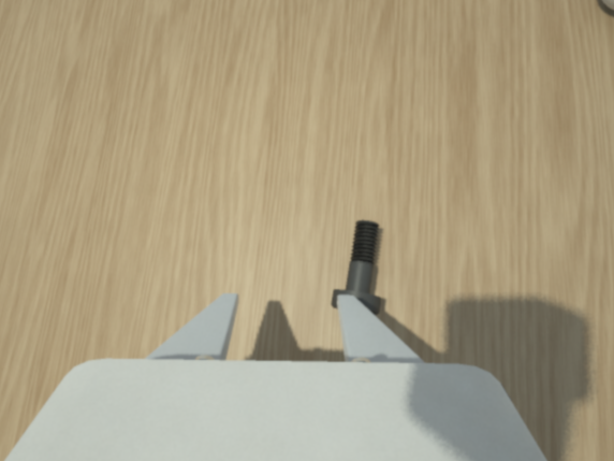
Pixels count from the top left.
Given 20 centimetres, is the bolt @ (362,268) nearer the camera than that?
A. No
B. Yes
B

